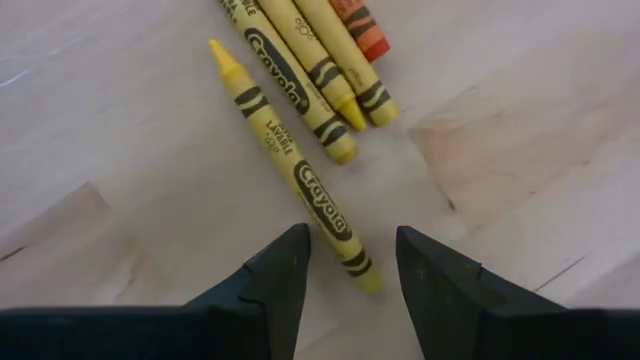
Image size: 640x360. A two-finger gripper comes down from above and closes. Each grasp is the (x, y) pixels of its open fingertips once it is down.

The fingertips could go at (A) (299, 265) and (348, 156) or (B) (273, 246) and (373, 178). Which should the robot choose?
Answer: B

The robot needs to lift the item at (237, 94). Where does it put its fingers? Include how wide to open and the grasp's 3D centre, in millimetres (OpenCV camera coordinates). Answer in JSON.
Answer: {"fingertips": [[263, 246], [375, 166]], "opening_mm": 44, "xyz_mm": [-1, 7, 104]}

